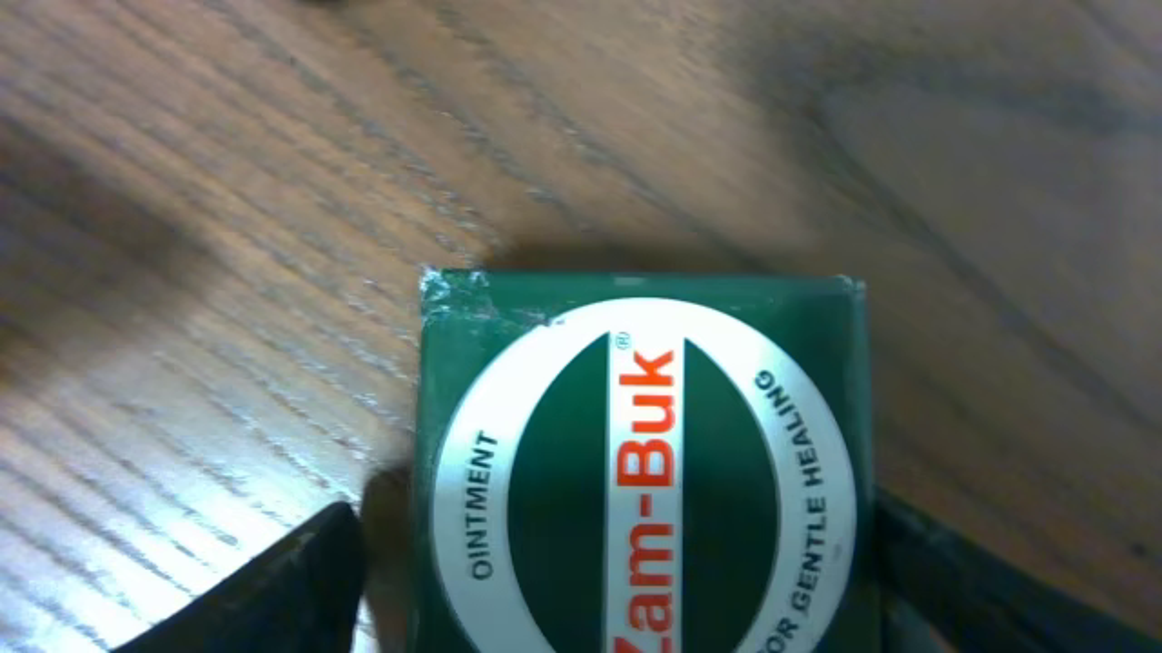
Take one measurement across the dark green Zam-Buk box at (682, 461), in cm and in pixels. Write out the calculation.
Actual size ≈ 6.1 cm
Opposite edges: (416, 461), (870, 461)
Size in pixels = 870 - 416 = 454 px
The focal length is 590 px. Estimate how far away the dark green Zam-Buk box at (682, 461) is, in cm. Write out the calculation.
Depth = focal length · actual size / size in pixels = 590 · 6.1 / 454 = 7.9 cm
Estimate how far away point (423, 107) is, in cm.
10.7
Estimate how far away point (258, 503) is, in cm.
10.0
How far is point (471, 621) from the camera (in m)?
0.075
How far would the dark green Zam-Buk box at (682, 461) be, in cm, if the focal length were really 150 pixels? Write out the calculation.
Depth = focal length · actual size / size in pixels = 150 · 6.1 / 454 = 2.0 cm
